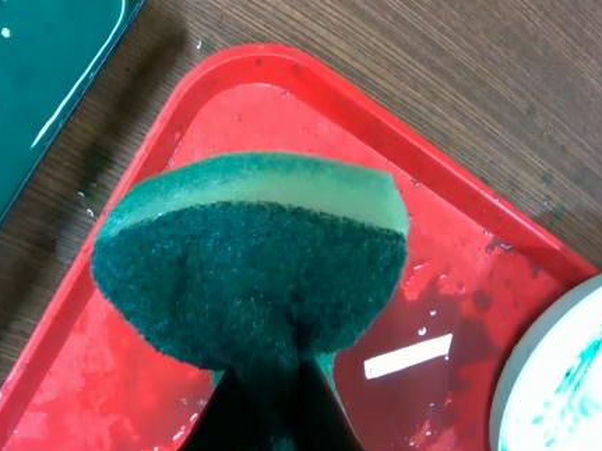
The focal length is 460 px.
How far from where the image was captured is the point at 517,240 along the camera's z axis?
0.264 metres

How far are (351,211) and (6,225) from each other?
17.1 centimetres

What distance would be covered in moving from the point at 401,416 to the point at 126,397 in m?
0.152

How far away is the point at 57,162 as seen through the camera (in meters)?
0.187

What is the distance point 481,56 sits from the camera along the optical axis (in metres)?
0.248

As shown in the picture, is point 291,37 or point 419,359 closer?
point 291,37

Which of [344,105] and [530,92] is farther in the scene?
[530,92]

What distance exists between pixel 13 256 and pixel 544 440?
1.057 ft

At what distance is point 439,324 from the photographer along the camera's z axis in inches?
10.29

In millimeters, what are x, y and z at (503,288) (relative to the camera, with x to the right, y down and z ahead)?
(118, 37, 272)

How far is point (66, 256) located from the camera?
7.61 inches

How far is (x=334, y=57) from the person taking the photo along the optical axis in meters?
0.221

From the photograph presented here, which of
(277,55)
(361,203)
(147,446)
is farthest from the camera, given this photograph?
(147,446)

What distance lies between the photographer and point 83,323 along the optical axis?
7.80 inches

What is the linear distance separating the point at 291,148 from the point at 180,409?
0.452ft

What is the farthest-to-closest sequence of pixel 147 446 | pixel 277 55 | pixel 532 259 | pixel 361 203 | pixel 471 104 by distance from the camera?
pixel 532 259 → pixel 471 104 → pixel 147 446 → pixel 277 55 → pixel 361 203

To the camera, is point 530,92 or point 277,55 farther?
point 530,92

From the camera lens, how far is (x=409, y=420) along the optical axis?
26.5 cm

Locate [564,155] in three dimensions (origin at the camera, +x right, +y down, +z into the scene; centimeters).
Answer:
(15.7, -4.2, 27.7)

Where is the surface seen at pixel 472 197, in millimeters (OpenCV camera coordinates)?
(90, -15, 242)

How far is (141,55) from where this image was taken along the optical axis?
0.192 meters

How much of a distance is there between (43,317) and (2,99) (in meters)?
0.090

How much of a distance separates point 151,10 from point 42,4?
0.140 ft
